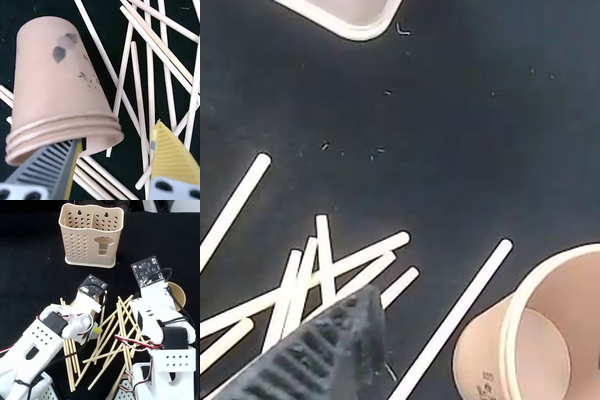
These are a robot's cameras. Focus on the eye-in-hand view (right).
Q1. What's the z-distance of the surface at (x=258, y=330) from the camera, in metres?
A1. 0.248 m

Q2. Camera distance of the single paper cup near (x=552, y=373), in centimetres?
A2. 25.8 cm

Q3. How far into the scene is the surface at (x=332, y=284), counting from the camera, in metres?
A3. 0.252 m

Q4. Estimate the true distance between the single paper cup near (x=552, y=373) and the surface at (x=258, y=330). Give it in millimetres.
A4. 130 mm

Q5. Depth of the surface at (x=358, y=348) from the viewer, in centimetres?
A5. 11.8 cm

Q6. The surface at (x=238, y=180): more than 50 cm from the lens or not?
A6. no

